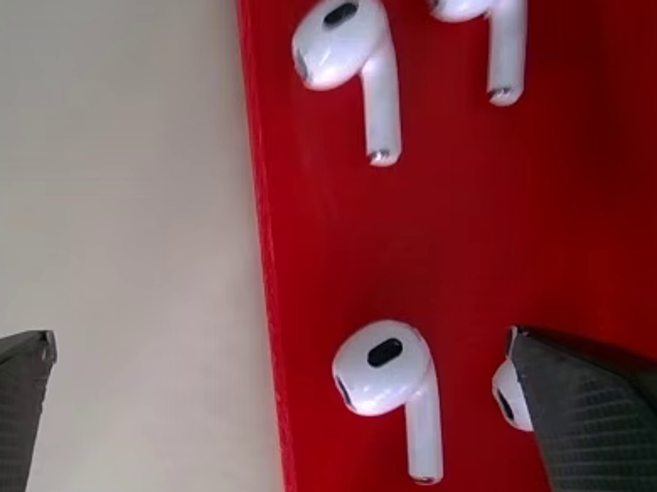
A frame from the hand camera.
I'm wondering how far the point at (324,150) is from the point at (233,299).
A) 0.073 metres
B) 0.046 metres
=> B
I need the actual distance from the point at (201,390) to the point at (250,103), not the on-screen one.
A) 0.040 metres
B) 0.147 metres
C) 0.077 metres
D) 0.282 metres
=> C
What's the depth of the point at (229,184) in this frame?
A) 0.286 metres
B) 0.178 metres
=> B
